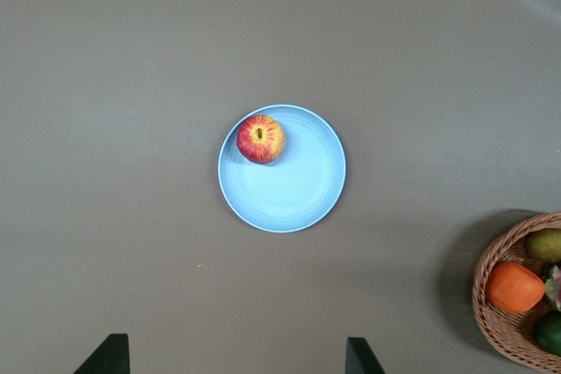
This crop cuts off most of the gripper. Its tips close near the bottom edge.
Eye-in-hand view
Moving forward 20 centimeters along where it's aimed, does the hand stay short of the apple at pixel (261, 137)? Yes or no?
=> yes
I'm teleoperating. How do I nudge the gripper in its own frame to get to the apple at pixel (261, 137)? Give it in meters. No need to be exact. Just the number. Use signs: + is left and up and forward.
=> -0.01, 0.15, 0.39
